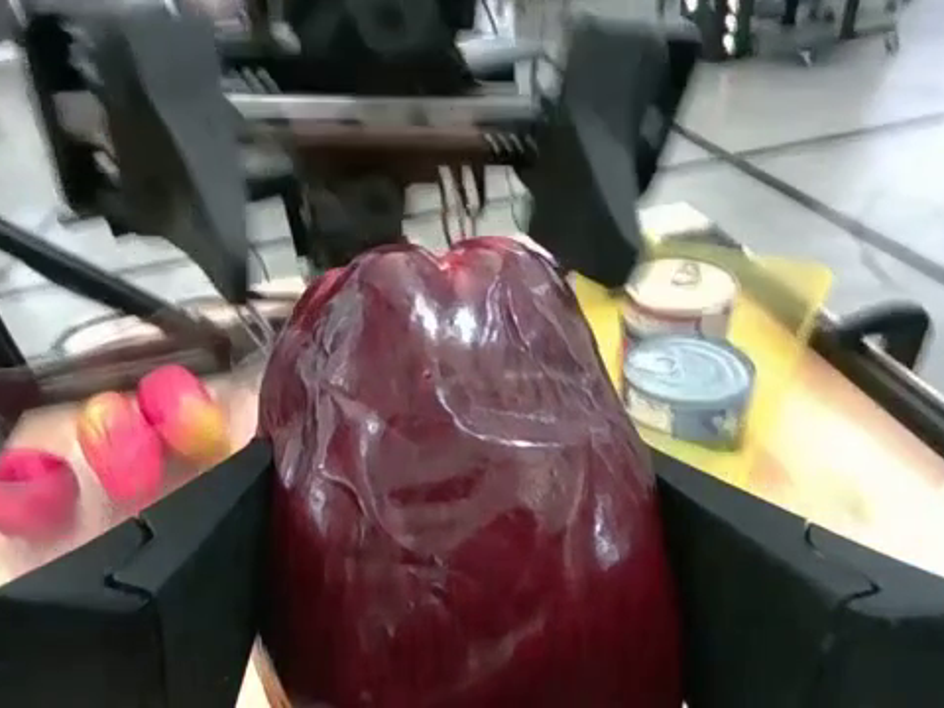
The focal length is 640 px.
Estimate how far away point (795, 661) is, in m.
0.063
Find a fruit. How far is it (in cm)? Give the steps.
Pixel: (26, 500)
Edge pixels: (22, 538), (35, 450)
Size in pixels = sqrt((35 - 22)**2 + (538 - 450)**2) = 89 px
Real size ~ 6.3 cm
Distance from the camera = focal length * real size / size in pixels = 640 * 6.3 / 89 = 45.3 cm
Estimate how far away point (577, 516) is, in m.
0.077
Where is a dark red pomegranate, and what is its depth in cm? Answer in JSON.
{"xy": [472, 590], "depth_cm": 7.4}
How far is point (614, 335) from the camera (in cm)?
58.7
